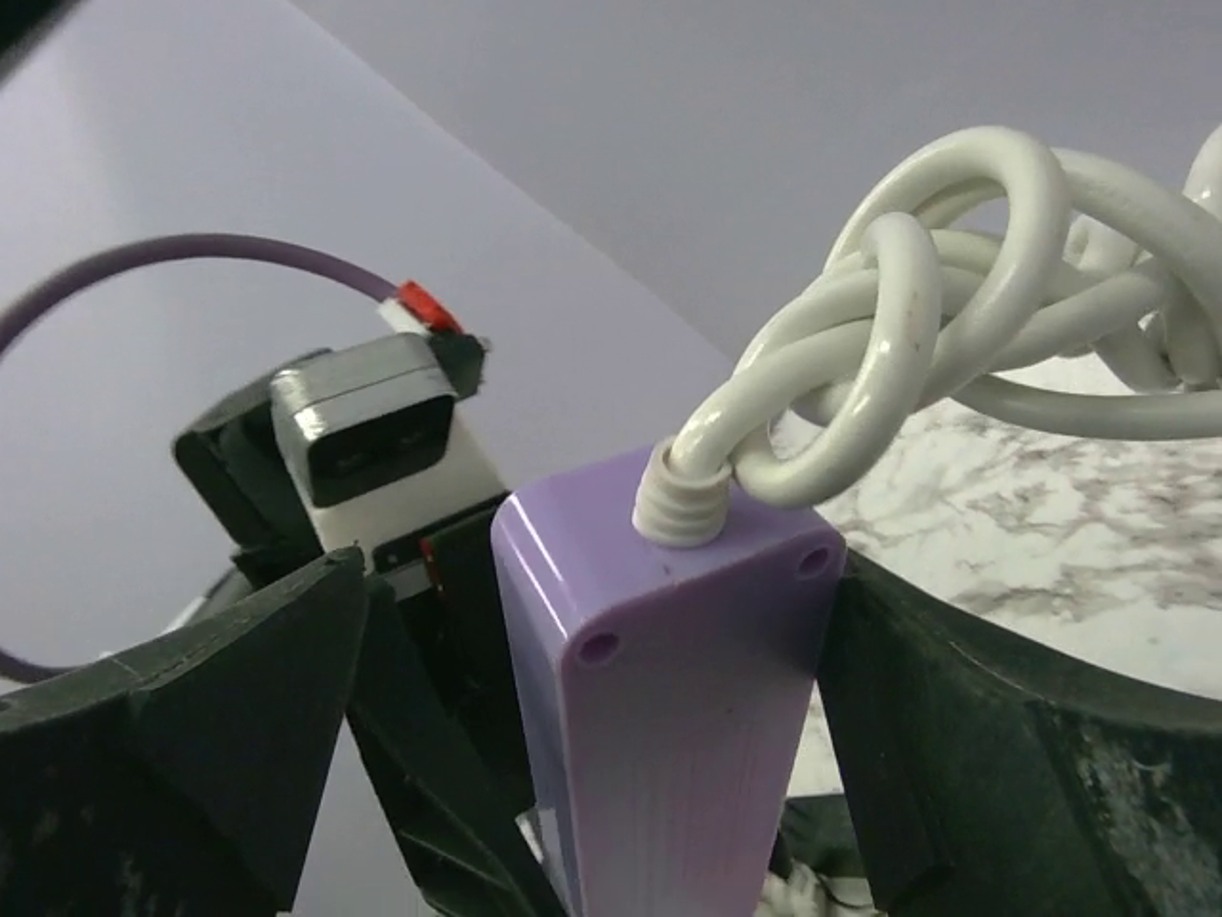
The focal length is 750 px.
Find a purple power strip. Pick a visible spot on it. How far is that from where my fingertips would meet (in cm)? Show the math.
Where the fingertips would meet: pixel (587, 562), depth ≈ 14.9 cm
Purple power strip: pixel (663, 663), depth ≈ 11.2 cm
Forward = object depth - fingertip depth = 11.2 - 14.9 = -3.7 cm
Right of the fingertips ≈ 1.3 cm
Down from the fingertips ≈ 1.0 cm
Distance = sqrt(forward^2 + right^2 + down^2) = sqrt((-3.7)^2 + 1.3^2 + 1.0^2) = 4.0 cm
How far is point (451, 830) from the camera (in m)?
0.20
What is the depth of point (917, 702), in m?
0.09
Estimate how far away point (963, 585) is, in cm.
52.7
